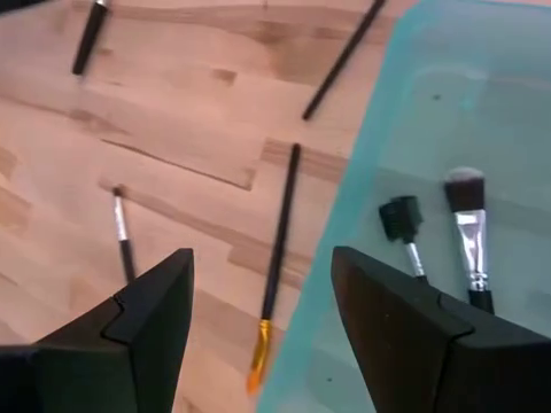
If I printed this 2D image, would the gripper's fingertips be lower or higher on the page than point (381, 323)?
In the 2D image, the gripper's fingertips appear higher than point (381, 323).
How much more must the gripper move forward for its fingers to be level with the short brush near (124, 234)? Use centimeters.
Moving straight along its axis, the tool tip reaches the level of the short brush near (124, 234) after 21.1 centimeters.
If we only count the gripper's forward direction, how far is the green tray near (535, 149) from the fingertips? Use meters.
For the fingertips to be even with the green tray near (535, 149), the arm must advance 0.115 meters.
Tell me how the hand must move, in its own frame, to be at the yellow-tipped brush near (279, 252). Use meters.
In the end effector's own frame, reaching the yellow-tipped brush near (279, 252) takes a move of 0.021 meters to the right, 0.074 meters down and 0.148 meters forward.
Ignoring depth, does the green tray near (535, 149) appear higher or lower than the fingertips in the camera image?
The green tray near (535, 149) is higher in the camera image.
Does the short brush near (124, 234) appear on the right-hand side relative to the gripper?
Nope.
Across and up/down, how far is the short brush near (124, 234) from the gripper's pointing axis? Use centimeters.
In the gripper's own frame, pointing the fingers straight at the short brush near (124, 234) calls for a shift of 11.1 centimeters to the left and 8.9 centimeters down.
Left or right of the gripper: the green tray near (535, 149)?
Horizontally, the green tray near (535, 149) is offset from the gripper to the right.
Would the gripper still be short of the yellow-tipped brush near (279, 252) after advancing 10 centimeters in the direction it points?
Yep.
